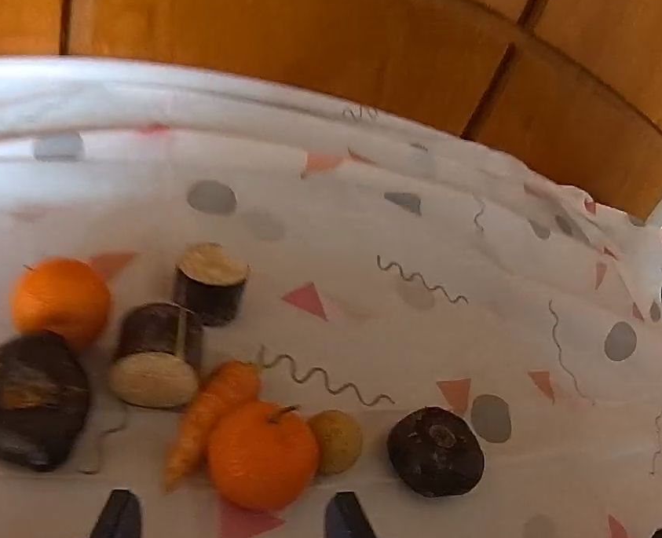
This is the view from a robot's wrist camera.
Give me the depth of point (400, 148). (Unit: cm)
The depth is 42.1 centimetres.
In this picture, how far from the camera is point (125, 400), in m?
0.167 metres from the camera.
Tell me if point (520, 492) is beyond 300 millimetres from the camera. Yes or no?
No.
